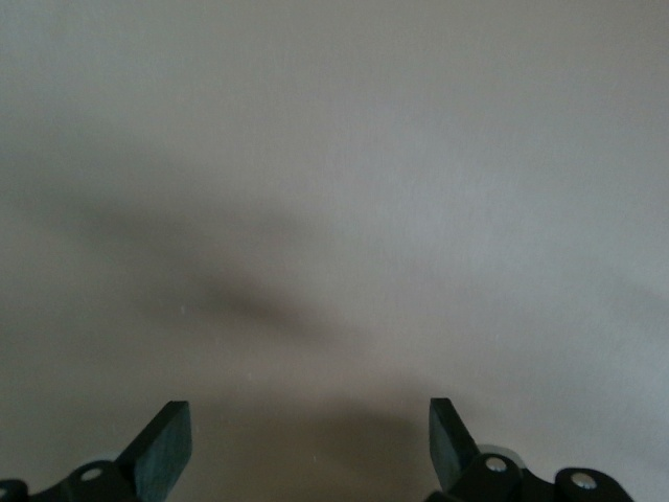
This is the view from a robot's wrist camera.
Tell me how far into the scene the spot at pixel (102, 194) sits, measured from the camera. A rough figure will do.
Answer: I'd say 25 cm.
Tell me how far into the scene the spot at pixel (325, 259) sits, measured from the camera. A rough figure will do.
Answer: I'd say 26 cm.
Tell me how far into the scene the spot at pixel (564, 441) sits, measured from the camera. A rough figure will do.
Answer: I'd say 30 cm.
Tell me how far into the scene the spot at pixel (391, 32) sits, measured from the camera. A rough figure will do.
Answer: I'd say 25 cm.
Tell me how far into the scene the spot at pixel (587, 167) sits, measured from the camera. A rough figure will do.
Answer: I'd say 27 cm.
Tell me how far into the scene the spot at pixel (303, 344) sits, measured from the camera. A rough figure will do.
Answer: I'd say 27 cm.
